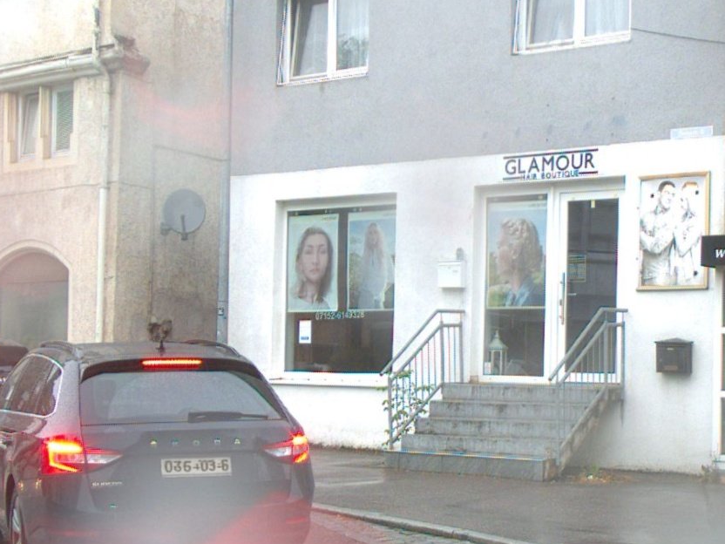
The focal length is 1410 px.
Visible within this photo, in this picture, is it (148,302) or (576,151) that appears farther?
(148,302)

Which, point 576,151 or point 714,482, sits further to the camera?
point 576,151

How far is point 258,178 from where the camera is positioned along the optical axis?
65.9 feet

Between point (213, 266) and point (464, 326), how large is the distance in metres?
7.42

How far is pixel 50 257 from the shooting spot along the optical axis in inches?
920

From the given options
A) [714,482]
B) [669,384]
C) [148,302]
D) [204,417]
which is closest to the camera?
[204,417]

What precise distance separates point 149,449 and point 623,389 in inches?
358

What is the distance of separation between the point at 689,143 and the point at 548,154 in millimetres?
1866

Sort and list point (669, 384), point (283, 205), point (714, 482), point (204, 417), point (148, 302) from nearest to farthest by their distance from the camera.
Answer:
1. point (204, 417)
2. point (714, 482)
3. point (669, 384)
4. point (283, 205)
5. point (148, 302)

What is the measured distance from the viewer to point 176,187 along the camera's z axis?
23.1m

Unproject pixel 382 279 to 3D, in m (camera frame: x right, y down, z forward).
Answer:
(0.27, 0.10, 18.95)

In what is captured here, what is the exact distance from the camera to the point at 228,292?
19902 millimetres

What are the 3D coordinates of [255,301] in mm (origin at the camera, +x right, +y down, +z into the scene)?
(-1498, 391, 19933)

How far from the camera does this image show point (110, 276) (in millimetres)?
22074

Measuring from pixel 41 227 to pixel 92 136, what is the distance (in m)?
1.83

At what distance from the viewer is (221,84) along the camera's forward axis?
24210mm

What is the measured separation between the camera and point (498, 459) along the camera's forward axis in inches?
599

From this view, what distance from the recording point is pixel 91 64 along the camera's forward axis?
2241cm

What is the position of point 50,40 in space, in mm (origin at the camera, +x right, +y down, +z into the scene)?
(-4927, -3487, 22988)

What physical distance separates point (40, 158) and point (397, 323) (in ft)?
26.5

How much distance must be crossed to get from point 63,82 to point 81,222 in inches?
87.6

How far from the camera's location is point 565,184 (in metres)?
17.1

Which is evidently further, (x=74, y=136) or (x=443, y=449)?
(x=74, y=136)
